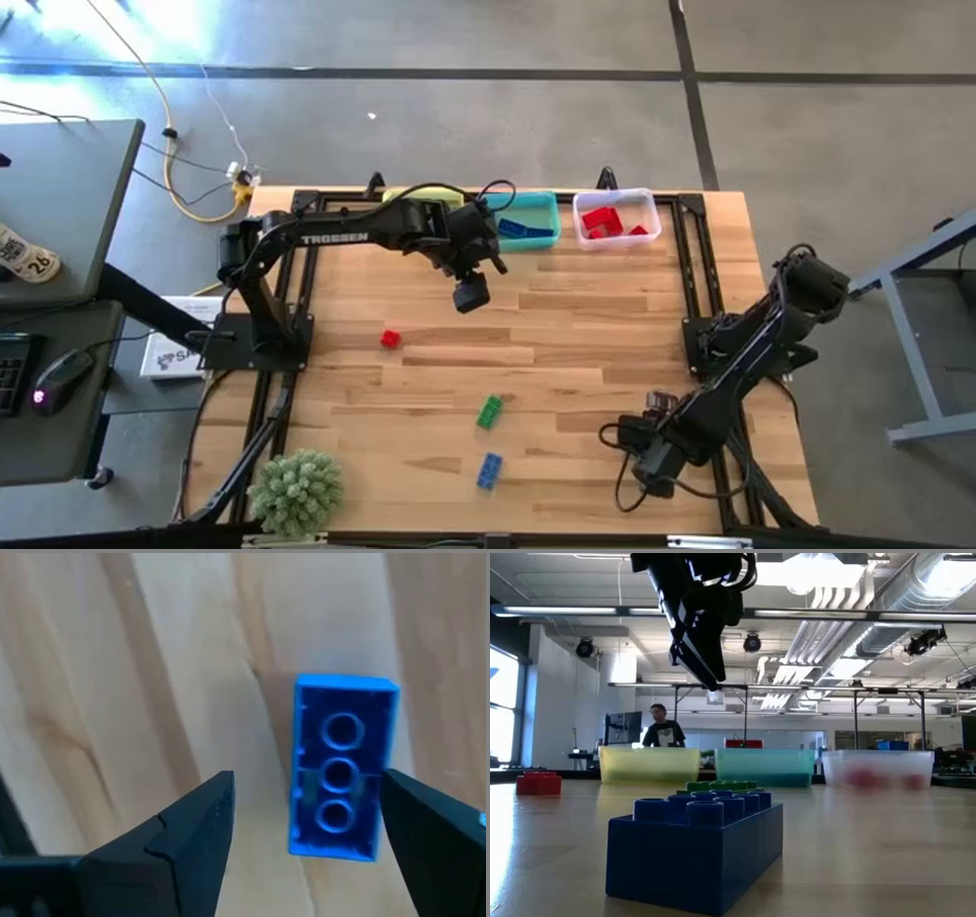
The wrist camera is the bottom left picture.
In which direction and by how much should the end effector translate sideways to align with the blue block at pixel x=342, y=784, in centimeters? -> Right: 1.2 centimeters.
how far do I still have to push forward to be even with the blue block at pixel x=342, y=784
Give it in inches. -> 0.5 inches.
